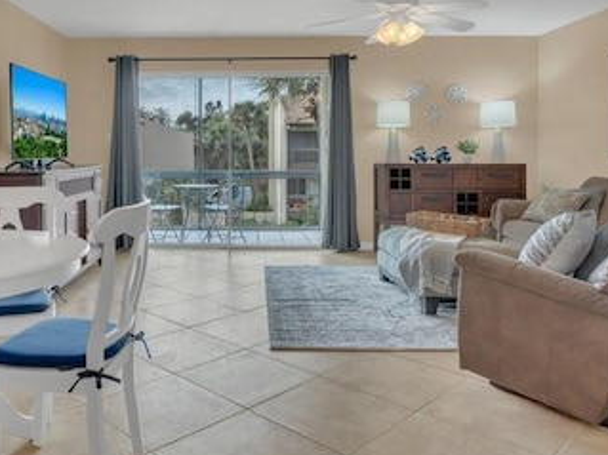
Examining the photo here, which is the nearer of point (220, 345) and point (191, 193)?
point (220, 345)

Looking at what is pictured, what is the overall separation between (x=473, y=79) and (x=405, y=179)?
1.48 m

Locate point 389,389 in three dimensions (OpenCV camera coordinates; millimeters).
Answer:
(372, 733, 2787)

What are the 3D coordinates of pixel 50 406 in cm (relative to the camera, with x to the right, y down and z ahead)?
(-103, 72, 222)

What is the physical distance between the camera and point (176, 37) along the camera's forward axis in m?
5.87

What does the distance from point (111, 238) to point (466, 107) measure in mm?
5565

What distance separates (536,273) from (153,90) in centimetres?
483

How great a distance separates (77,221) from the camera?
4.48 meters

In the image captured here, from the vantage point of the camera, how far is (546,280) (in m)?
2.53

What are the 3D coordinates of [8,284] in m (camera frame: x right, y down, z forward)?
(-0.79, 0.15, 1.41)

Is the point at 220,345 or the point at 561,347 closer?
the point at 561,347

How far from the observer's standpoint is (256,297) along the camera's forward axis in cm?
421

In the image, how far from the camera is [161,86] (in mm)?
6158

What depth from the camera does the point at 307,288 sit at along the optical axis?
14.7ft

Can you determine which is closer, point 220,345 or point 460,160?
point 220,345

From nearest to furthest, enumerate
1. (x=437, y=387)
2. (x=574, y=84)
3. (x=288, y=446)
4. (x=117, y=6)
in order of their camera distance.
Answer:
(x=288, y=446)
(x=437, y=387)
(x=117, y=6)
(x=574, y=84)

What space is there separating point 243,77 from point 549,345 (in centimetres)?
456

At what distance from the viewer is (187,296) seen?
4.22 meters

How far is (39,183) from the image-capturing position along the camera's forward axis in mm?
3690

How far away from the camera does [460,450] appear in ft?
7.52

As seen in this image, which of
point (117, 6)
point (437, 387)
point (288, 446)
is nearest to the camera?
point (288, 446)

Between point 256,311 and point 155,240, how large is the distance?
116 inches

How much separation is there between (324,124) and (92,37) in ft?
9.18
